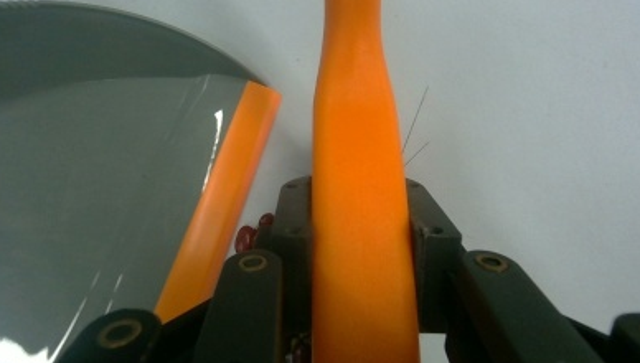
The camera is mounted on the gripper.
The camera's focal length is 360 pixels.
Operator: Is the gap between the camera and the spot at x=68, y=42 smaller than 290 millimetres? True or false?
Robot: True
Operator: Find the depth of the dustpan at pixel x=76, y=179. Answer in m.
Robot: 0.155
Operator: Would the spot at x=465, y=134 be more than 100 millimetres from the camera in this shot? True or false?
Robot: True
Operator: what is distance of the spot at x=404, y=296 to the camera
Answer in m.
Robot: 0.076
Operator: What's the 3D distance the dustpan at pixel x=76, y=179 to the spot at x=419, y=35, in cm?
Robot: 17.8
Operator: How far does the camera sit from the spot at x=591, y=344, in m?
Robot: 0.061
